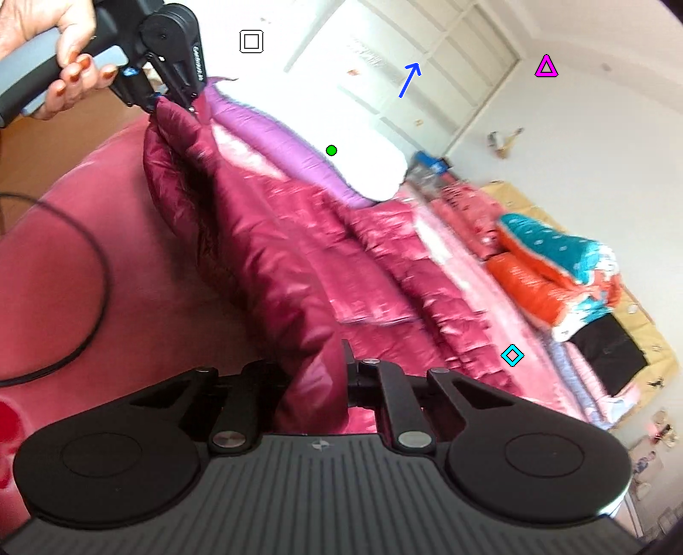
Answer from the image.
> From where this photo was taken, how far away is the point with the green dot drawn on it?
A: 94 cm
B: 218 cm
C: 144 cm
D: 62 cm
D
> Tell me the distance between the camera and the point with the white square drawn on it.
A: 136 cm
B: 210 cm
B
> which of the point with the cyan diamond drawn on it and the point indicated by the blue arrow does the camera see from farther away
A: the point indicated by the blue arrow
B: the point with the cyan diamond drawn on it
A
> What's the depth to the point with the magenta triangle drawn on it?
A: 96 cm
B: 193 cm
B
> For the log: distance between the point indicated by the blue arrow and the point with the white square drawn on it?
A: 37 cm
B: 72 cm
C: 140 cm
C
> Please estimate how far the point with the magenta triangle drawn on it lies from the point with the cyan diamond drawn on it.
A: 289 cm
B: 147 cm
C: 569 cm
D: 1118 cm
A
